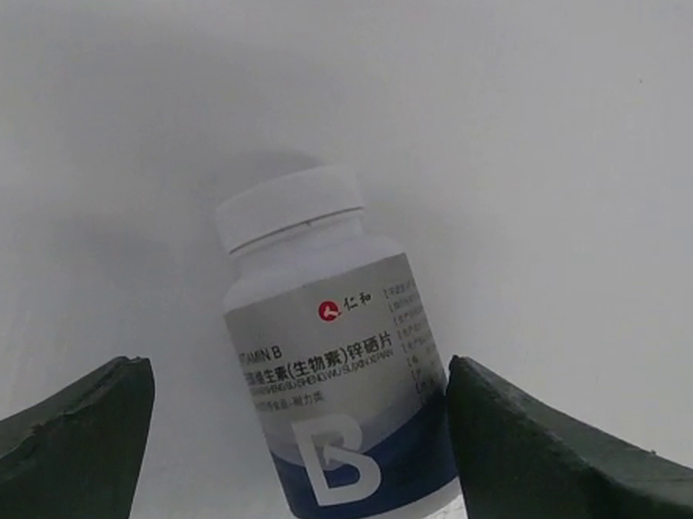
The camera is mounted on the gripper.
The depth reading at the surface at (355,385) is 0.132 m.
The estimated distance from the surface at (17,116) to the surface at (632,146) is 0.194 m.
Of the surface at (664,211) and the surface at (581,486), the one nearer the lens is the surface at (581,486).
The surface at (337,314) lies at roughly 0.133 m from the camera.
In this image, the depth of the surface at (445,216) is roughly 0.197 m.
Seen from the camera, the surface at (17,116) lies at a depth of 0.182 m.
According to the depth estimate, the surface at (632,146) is 0.207 m from the camera.
